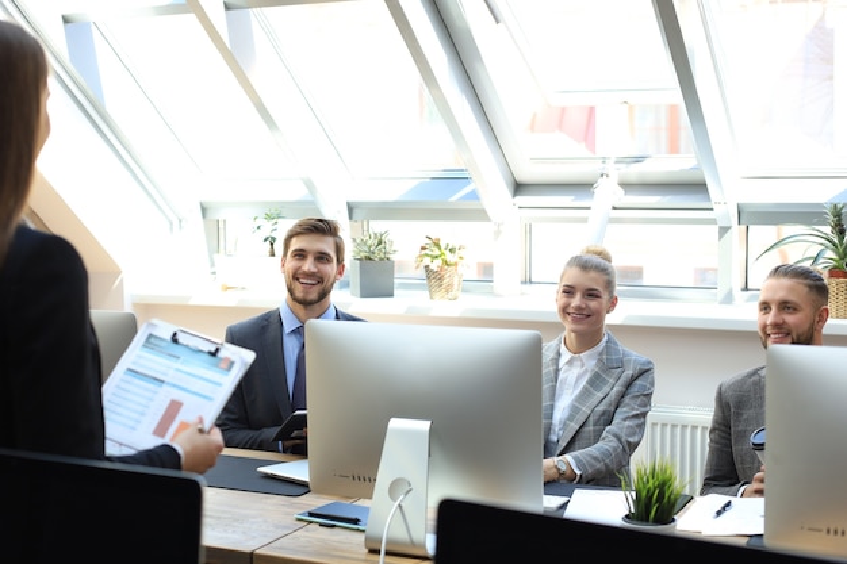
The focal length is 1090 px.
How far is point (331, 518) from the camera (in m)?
2.377
